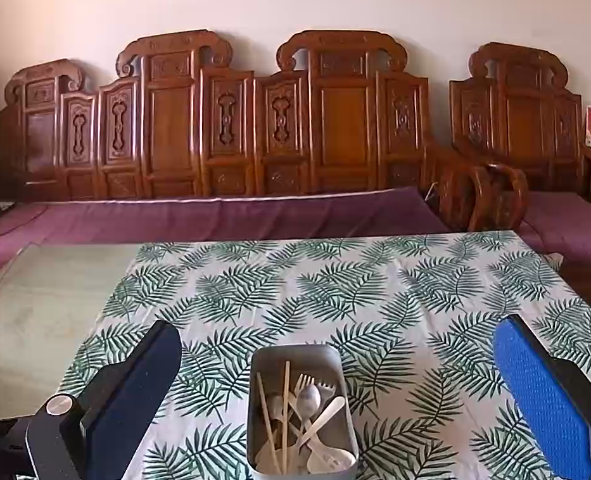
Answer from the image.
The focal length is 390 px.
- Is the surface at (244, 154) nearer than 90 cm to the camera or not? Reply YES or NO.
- NO.
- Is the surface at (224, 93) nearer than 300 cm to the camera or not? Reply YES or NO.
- YES.
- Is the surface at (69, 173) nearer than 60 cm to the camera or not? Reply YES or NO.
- NO.
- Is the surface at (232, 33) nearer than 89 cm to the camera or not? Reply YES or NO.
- NO.
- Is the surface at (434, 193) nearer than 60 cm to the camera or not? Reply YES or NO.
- NO.
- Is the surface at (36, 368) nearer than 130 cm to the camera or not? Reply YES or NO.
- YES.
